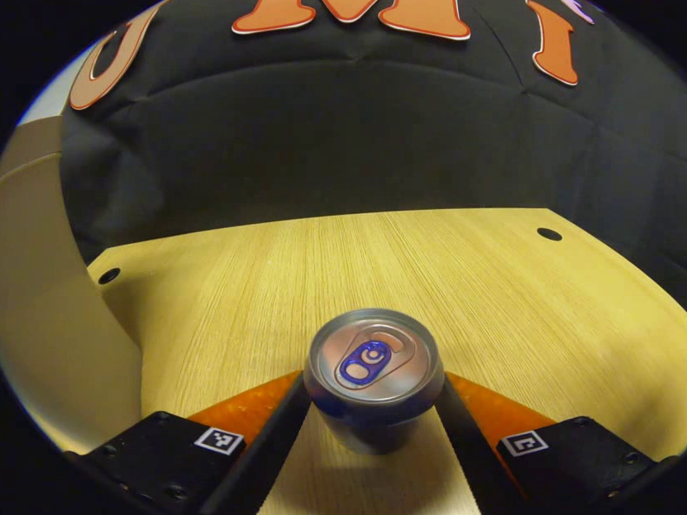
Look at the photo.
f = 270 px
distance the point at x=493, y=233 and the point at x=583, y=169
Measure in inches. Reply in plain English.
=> Approximately 16.6 inches.
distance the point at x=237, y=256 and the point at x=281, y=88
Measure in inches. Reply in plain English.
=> Approximately 13.0 inches.
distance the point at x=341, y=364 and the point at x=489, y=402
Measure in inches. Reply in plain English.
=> Approximately 2.9 inches.
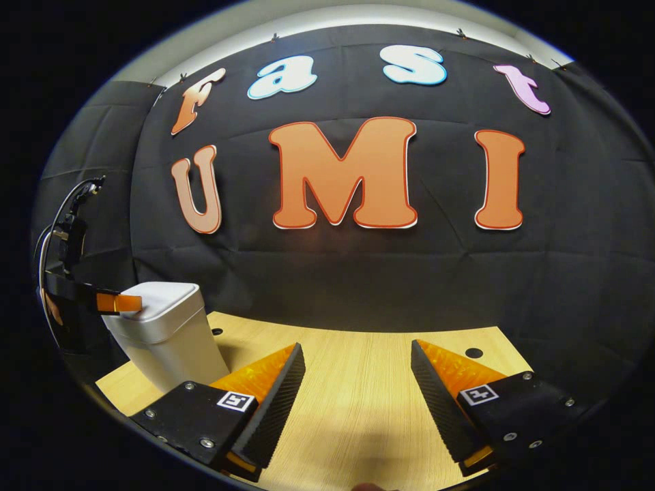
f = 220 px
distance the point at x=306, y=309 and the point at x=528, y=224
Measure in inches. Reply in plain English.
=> Approximately 28.1 inches.
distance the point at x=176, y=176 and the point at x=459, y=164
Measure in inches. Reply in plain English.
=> Approximately 35.1 inches.
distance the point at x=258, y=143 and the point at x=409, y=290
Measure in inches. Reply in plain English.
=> Approximately 24.3 inches.
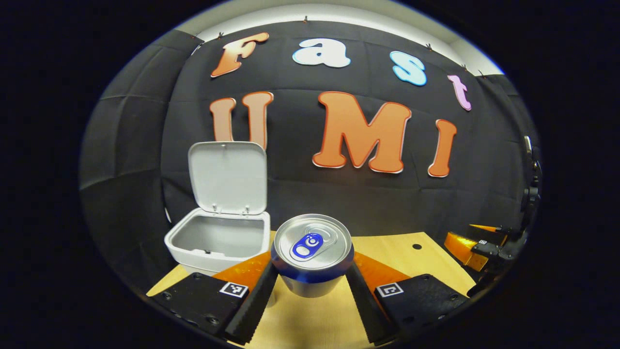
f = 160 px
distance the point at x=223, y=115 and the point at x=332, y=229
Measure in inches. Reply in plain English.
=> Approximately 27.7 inches.
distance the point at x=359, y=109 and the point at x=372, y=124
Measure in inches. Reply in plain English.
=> Approximately 3.2 inches.
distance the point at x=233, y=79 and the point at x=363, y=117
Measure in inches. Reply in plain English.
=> Approximately 24.0 inches.
